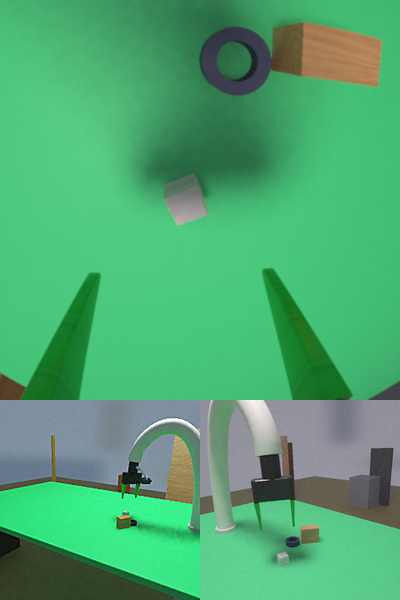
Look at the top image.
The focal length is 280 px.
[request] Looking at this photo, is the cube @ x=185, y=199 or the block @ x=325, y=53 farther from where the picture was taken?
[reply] cube
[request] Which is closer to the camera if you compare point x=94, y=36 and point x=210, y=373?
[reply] point x=94, y=36
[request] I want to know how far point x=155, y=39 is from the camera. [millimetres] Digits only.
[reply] 197
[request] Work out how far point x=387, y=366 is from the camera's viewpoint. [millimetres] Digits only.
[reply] 604
